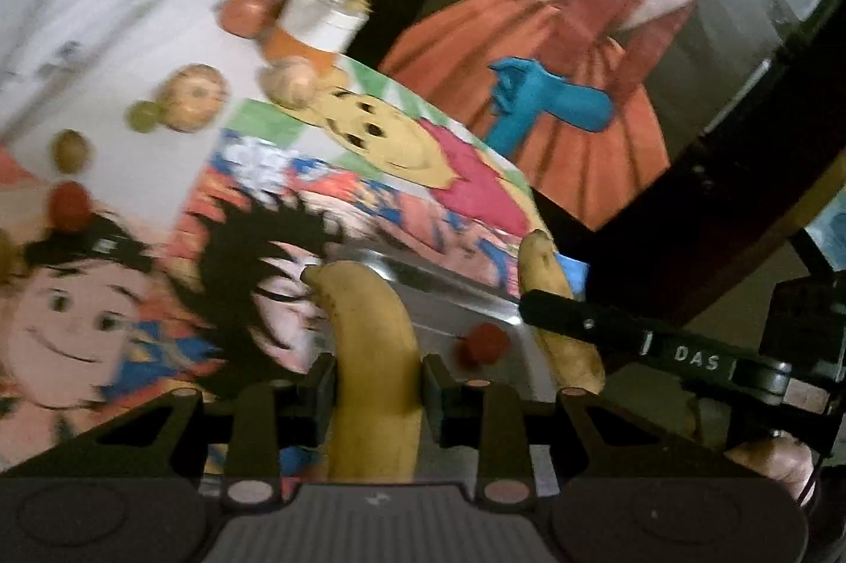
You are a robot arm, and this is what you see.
Which fits the blank to make this false, farther from or closer to: 'the small red fruit at x=483, y=342 is ___ the camera than the yellow banana'? Closer to
Which direction, left or right, would the small red fruit at x=483, y=342 need to go to end up on the other side of the apple as seen by the camera? Left
If the camera had to face away from the apple, which way would it rotate, right or left? Right
